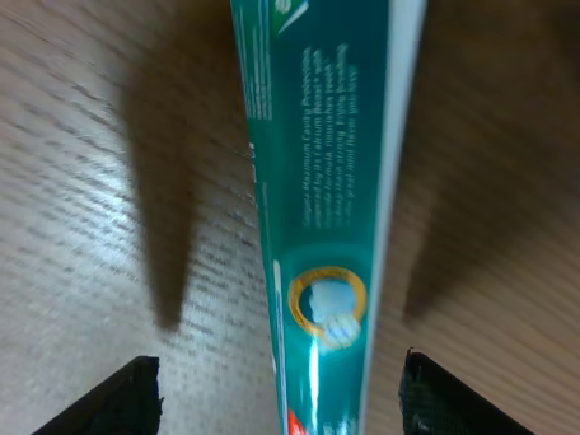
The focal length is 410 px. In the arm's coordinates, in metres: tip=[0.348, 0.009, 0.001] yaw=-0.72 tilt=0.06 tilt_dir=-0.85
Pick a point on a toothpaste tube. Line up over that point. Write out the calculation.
Toothpaste tube: pixel (326, 50)
Where the gripper would land: (266, 375)
Error right in the image ≈ 0.008 m
Error up in the image ≈ 0.070 m
Image right, in the arm's axes = (cos(yaw), sin(yaw)) = (cos(-0.72), sin(-0.72)) = (0.752, -0.659)
Image up, in the arm's axes = (-sin(yaw), cos(yaw)) = (0.659, 0.752)
Move = error right × image right + error up × image up = 0.008 × (0.752, -0.659) + 0.070 × (0.659, 0.752) = (0.052, 0.047) m
New position = tip + move = (0.348, 0.009) + (0.052, 0.047) = (0.400, 0.056) m
Length of the move = √(0.052² + 0.047²) = 0.070 m
Lined up to begin with (within 0.02 m)? 0.070 ≥ 0.02, so no
